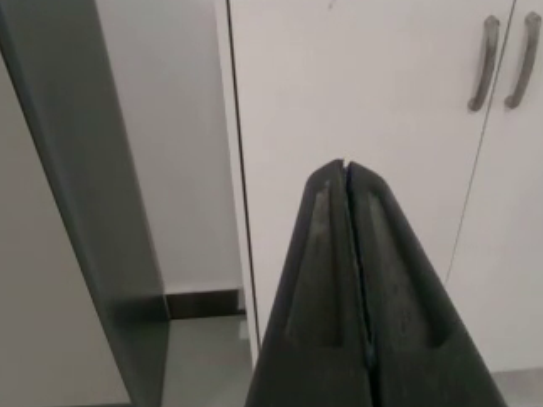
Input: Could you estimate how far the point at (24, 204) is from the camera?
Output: 54.1 centimeters
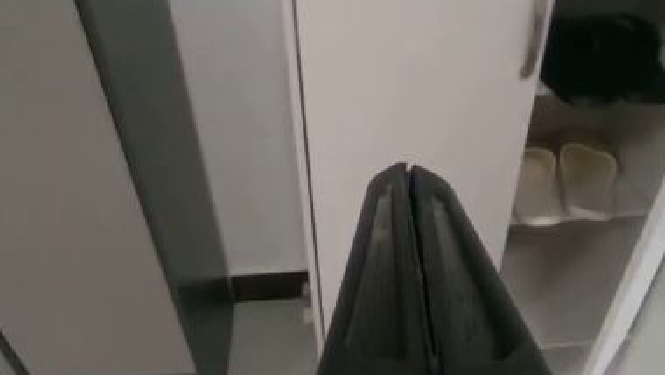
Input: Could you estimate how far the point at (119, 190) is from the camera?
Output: 61.2 centimeters
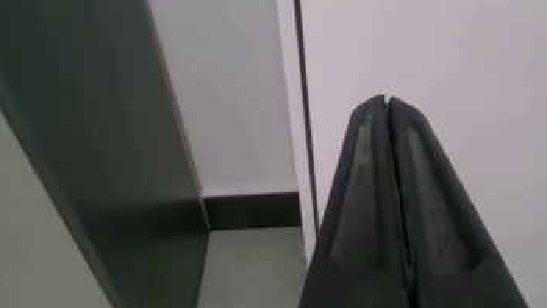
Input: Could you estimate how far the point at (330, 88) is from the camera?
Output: 30.4 centimeters
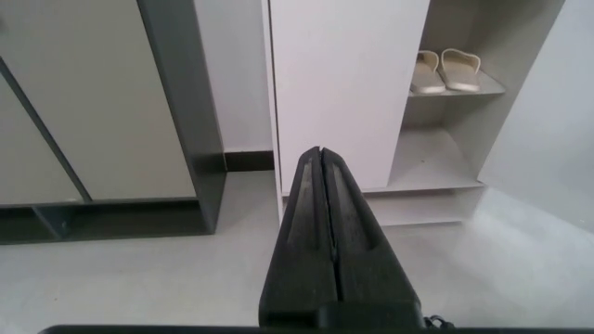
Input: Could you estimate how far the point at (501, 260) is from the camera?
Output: 67.1 centimeters
